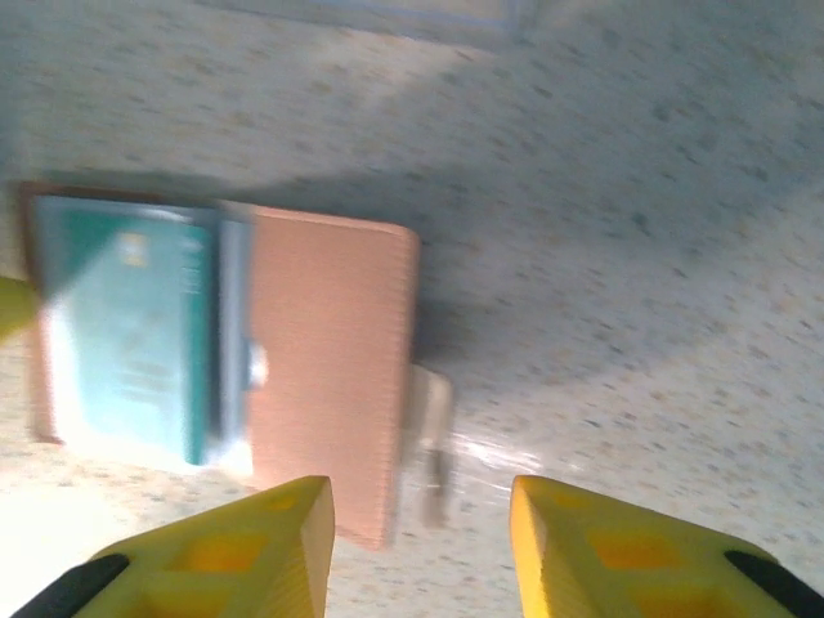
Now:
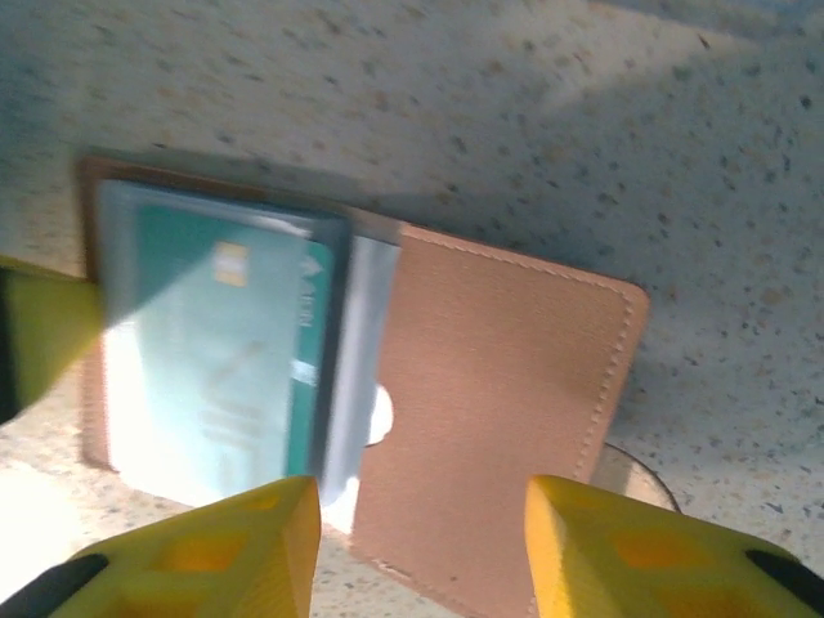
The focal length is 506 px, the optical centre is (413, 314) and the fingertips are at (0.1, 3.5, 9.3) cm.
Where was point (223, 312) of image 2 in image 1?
[131, 290]
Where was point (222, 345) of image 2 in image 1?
[132, 318]
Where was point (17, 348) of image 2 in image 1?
out of view
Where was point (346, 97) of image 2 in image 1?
[217, 119]
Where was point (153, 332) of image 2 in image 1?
[80, 313]
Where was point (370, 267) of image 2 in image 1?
[237, 243]
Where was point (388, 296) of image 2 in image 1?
[252, 265]
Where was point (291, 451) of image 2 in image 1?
[194, 401]
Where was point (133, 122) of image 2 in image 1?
[65, 153]
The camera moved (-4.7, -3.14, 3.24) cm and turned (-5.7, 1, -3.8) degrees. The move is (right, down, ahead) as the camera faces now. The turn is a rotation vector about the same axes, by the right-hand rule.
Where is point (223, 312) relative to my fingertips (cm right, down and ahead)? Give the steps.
In image 1: (131, 290)
Lens distortion: small
With the camera's turn undone = (131, 290) rotated by (5.7, -1, 3.8) degrees = (120, 219)
Disparity in x = 120 - 223 = -103 px
Pixels from centre = 120 - 413 = -293 px
Depth = (focal length * move right - pixels from centre * move ahead) / disparity = (506 * (-4.7) - (-293) * 3.24) / (-103) = (-2378.2 - (-949.32)) / (-103) = -1428.88 / (-103) = 13.9 cm
Right of the camera = (x - centre x) * depth / focal length = (223 - 413) * 13.9 / 506 = -5.2 cm
Down from the camera = (y - centre y) * depth / focal length = (312 - 314) * 13.9 / 506 = -0.1 cm
Offset = (right, down, depth) - fingertips = (-5.2, -0.1, 13.9) - (0.1, 3.5, 9.3) = (-5.3, -3.6, 4.6) cm
Between the fingers? no
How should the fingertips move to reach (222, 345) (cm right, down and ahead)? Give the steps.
In image 1: (132, 318)
Lens distortion: small
With the camera's turn undone = (132, 318) rotated by (5.7, -1, 3.8) degrees = (121, 248)
Disparity in x = 121 - 222 = -101 px
Pixels from centre = 121 - 413 = -292 px
Depth = (focal length * move right - pixels from centre * move ahead) / disparity = (506 * (-4.7) - (-292) * 3.24) / (-101) = (-2378.2 - (-946.08)) / (-101) = -1432.12 / (-101) = 14.2 cm
Right of the camera = (x - centre x) * depth / focal length = (222 - 413) * 14.2 / 506 = -5.4 cm
Down from the camera = (y - centre y) * depth / focal length = (345 - 314) * 14.2 / 506 = 0.9 cm
Offset = (right, down, depth) - fingertips = (-5.4, 0.9, 14.2) - (0.1, 3.5, 9.3) = (-5.5, -2.6, 4.9) cm
Between the fingers? no
